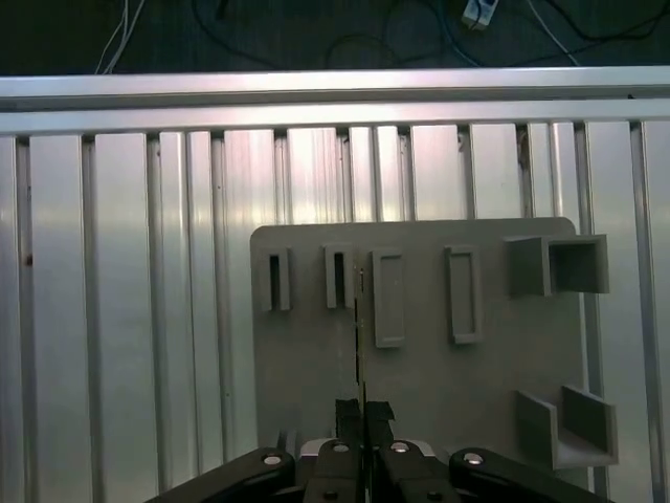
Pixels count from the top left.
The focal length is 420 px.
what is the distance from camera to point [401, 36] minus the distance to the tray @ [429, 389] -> approx. 86.4 centimeters
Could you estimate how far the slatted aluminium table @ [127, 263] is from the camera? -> approx. 25.6 centimeters
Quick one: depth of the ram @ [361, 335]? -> approx. 25.2 centimeters
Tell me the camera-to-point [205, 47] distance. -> approx. 108.8 centimeters
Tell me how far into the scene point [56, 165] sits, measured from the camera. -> approx. 25.6 centimeters
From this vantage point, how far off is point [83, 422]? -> approx. 25.1 centimeters
